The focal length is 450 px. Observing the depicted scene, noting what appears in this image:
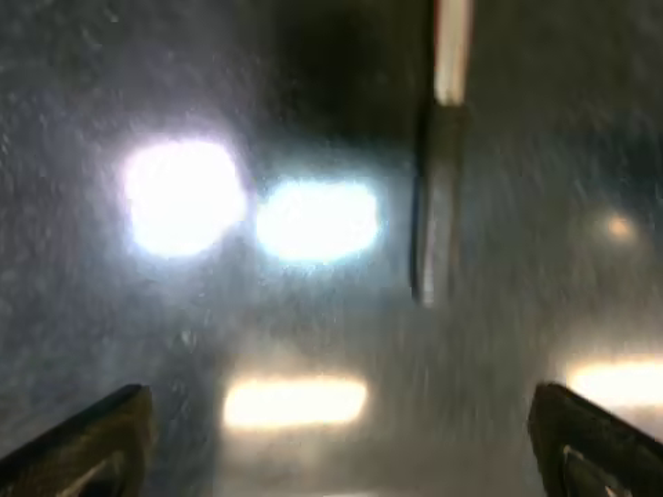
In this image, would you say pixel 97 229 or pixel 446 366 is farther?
pixel 446 366

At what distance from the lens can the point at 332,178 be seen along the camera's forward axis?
0.18 m

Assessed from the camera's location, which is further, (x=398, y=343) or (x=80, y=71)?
(x=398, y=343)

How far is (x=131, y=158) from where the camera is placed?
17.6 centimetres

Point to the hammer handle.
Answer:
(435, 207)

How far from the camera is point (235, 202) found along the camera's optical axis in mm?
184

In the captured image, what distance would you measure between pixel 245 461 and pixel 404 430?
0.09m

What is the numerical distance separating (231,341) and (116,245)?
6.4cm

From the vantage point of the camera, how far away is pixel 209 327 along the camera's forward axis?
0.20 m

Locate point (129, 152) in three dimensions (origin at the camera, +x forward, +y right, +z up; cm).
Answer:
(17.5, -7.7, 3.7)

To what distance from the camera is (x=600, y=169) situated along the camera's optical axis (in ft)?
0.61

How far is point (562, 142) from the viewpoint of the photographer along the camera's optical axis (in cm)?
18.2

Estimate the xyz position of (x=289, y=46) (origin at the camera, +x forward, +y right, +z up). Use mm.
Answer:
(164, -15, 73)

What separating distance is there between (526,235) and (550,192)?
2.0 cm

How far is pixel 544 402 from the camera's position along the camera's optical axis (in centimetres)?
9.2

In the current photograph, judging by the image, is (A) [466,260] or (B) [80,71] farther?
(A) [466,260]

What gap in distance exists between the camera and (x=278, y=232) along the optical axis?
0.622 feet

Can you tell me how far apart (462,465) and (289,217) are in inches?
6.72
